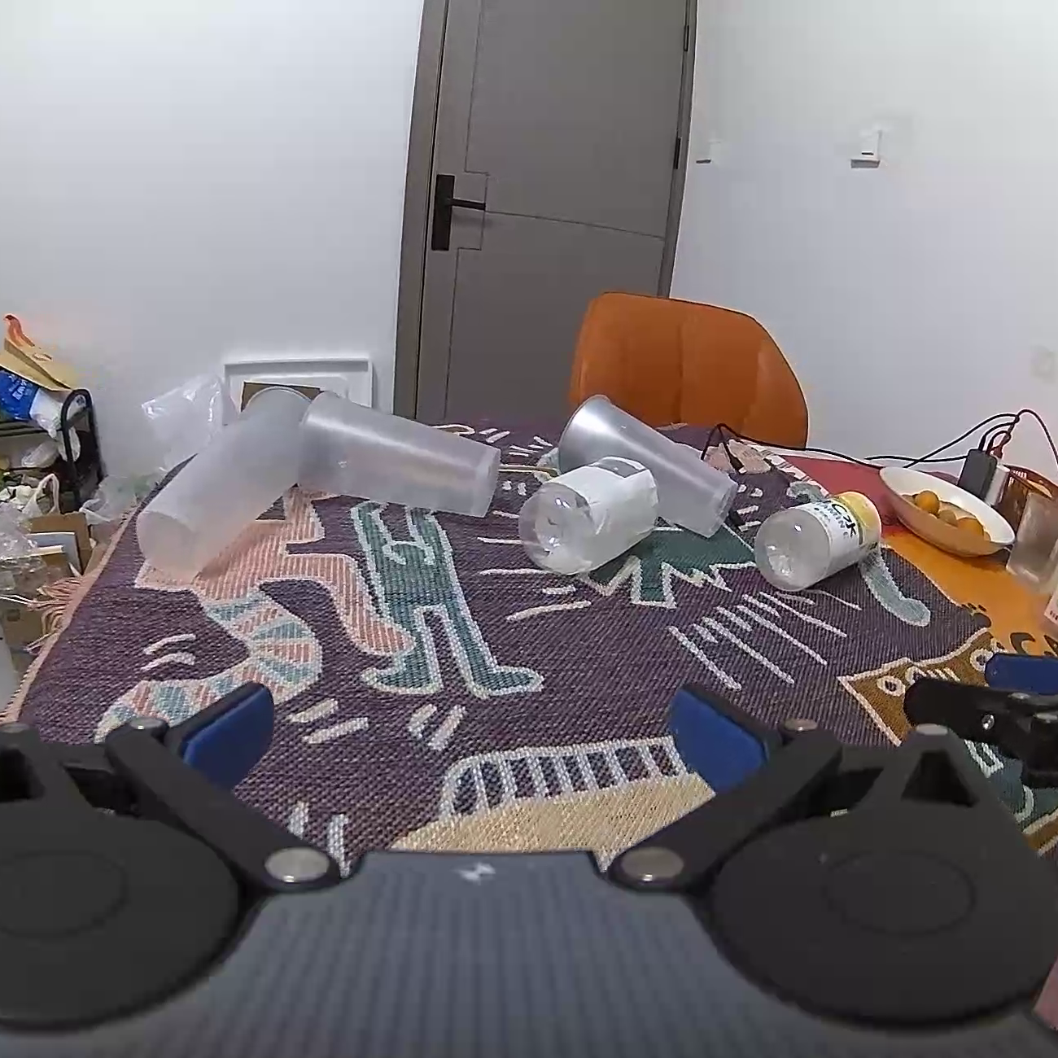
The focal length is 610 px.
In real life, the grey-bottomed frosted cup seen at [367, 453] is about 151 millimeters long.
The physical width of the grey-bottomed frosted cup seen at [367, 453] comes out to 64 millimeters.
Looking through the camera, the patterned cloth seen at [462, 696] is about 296 millimeters away.
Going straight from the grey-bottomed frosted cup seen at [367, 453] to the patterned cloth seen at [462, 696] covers 220 millimeters.
